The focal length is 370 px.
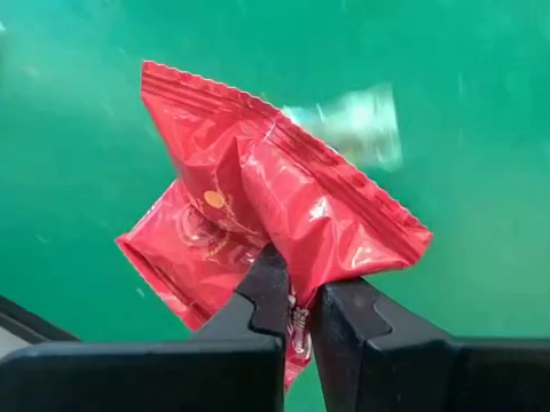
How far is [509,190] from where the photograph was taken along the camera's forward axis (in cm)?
18.3

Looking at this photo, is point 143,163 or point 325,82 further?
point 143,163

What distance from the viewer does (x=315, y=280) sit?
0.273 ft

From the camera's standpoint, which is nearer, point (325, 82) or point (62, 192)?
point (325, 82)

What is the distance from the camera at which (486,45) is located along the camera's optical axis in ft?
0.59

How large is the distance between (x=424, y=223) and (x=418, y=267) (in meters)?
0.02

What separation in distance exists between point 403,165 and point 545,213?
0.07 metres

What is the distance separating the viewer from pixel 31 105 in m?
0.23

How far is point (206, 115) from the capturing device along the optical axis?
106mm

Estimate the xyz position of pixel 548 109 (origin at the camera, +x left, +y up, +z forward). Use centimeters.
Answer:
(-13.1, 4.6, 17.8)

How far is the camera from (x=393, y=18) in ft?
0.61

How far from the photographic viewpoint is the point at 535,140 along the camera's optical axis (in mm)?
180

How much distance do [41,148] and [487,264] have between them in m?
0.26

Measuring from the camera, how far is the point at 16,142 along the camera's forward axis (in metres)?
0.23

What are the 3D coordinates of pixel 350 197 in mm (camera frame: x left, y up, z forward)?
(-18, 2, 91)

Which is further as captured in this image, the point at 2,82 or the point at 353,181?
the point at 2,82

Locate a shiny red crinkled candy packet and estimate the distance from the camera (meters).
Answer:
(254, 206), 0.095 meters

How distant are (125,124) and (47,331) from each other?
0.14 meters
